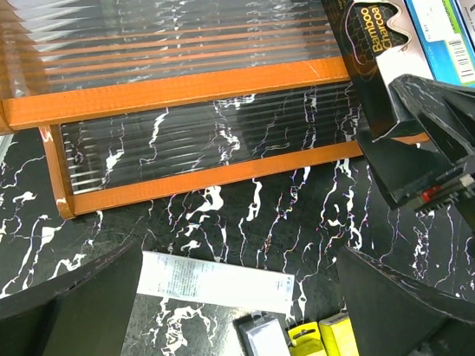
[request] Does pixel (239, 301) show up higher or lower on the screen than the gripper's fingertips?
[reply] lower
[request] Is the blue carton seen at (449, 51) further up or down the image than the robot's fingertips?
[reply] up
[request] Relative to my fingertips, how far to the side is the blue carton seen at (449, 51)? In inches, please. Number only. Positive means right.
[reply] 6.7
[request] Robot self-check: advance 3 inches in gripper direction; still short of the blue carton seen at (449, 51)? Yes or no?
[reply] yes
